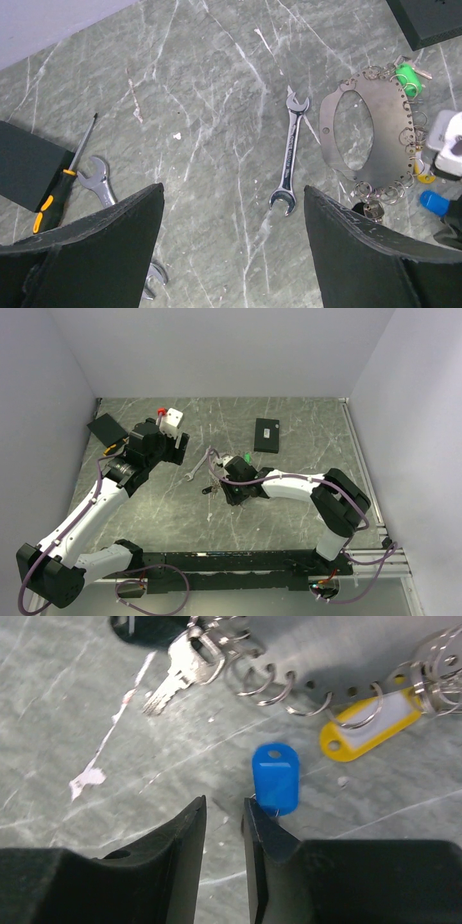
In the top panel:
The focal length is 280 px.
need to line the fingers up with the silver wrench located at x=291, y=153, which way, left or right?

right

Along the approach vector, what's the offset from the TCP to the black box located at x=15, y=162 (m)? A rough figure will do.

0.18

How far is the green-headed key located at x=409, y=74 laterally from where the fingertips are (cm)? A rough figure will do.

right: 23

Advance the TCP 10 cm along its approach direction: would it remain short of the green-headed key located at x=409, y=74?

yes

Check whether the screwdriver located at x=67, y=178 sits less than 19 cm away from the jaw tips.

no

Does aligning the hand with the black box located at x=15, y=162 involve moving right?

no

